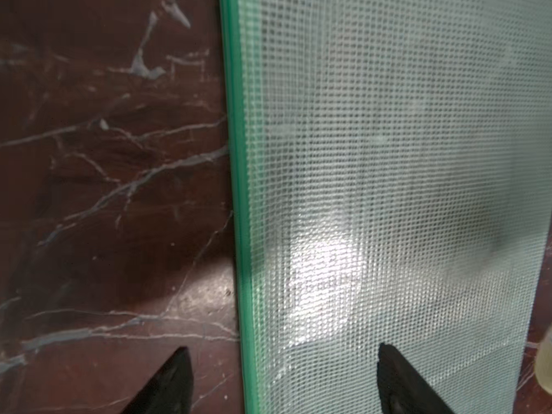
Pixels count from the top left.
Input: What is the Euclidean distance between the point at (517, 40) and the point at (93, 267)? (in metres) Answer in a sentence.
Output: The distance of the point at (517, 40) from the point at (93, 267) is about 0.241 m.
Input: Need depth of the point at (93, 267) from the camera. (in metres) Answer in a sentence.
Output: The camera is separated from the point at (93, 267) by 0.108 m.
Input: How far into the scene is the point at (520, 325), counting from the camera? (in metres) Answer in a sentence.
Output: The estimated depth of the point at (520, 325) from the camera is 0.218 m.
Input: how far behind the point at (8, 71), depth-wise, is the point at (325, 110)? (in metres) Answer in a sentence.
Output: Depth-wise, the point at (325, 110) exceeds the point at (8, 71) by 0.036 m.
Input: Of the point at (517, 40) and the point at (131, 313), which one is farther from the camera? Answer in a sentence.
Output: Seen from the camera, of the point at (131, 313) and the point at (517, 40) the further one is the point at (517, 40).
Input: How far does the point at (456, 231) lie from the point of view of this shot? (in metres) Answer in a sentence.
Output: The camera sees the point at (456, 231) at a depth of 0.169 m.
